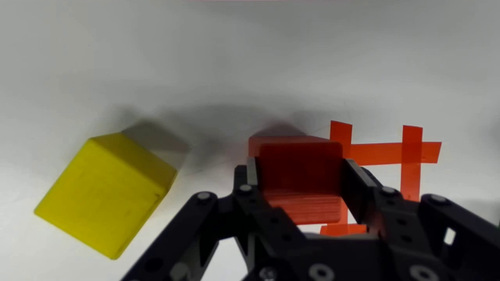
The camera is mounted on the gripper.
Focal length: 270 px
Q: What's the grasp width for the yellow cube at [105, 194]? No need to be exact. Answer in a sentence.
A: A grasp on the yellow cube at [105, 194] requires a jaw opening of about 5 centimeters.
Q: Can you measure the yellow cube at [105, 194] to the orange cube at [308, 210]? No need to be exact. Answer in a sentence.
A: The straight-line distance between the yellow cube at [105, 194] and the orange cube at [308, 210] is 11 centimeters.
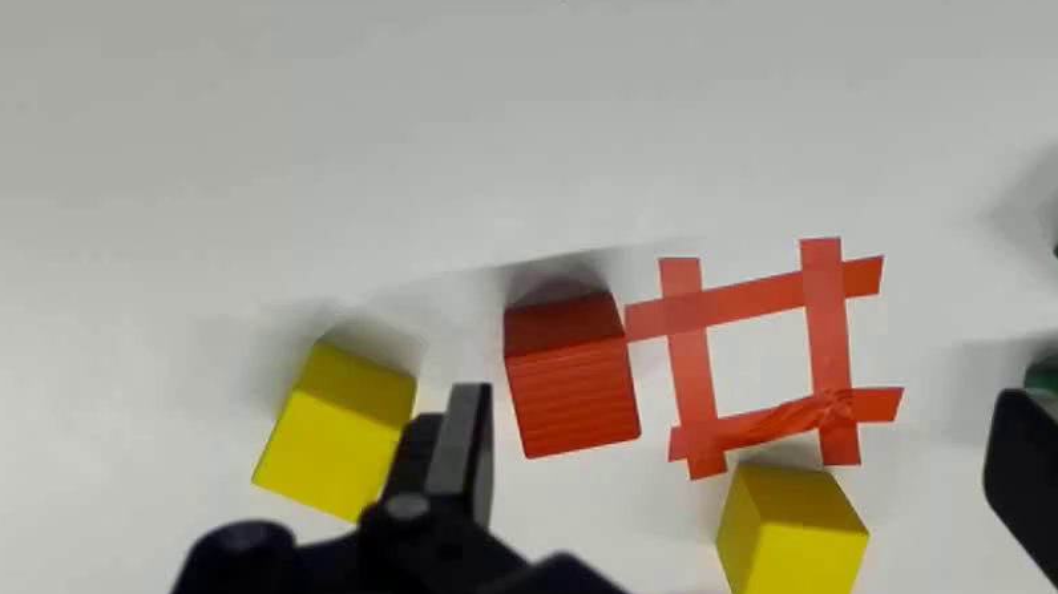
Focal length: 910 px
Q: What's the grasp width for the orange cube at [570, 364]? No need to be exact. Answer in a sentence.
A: A grasp on the orange cube at [570, 364] requires a jaw opening of about 5 centimeters.
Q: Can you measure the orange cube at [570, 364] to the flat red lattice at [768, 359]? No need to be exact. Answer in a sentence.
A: The straight-line distance between the orange cube at [570, 364] and the flat red lattice is 11 centimeters.
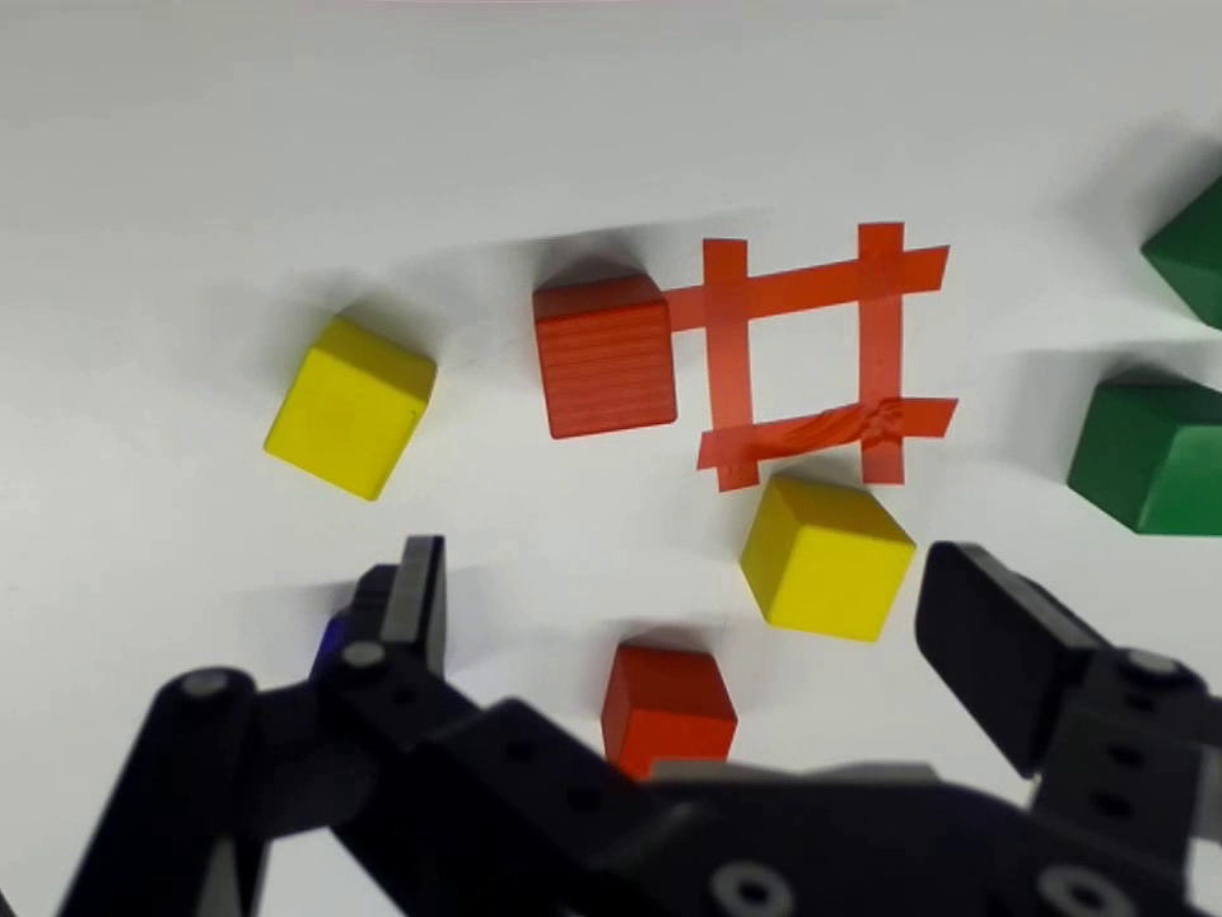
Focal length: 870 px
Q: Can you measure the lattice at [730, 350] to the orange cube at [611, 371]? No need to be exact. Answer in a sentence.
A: The straight-line distance between the lattice and the orange cube at [611, 371] is 8 centimeters.
